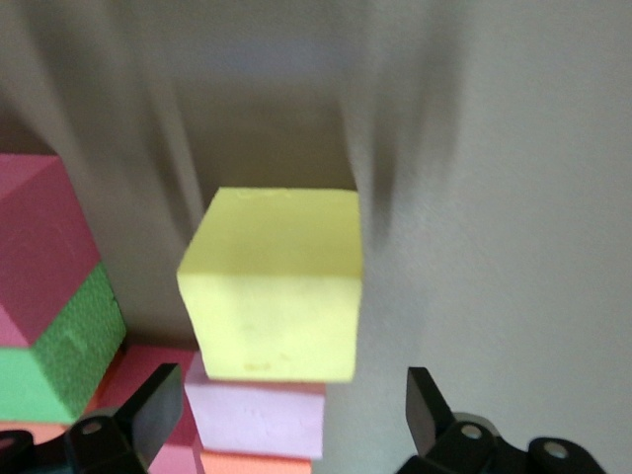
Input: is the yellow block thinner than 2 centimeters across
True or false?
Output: false
